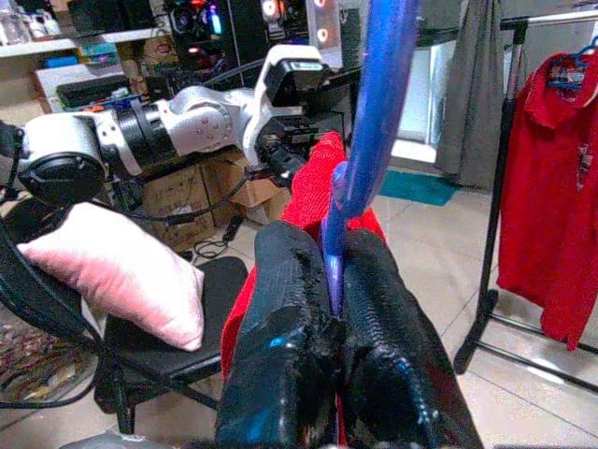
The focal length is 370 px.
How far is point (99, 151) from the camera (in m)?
0.35
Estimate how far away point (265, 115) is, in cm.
36.5
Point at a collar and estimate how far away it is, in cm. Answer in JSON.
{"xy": [548, 108], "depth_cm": 86.3}
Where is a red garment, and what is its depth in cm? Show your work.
Position in the image: (548, 224)
Opposite edges: (548, 60), (548, 334)
Apparent size = 334 − 60 = 274 px
Actual size ≈ 65.8 cm
Depth = focal length × actual size ÷ apparent size = 370 × 65.8 ÷ 274 = 88.9 cm
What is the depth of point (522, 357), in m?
1.03
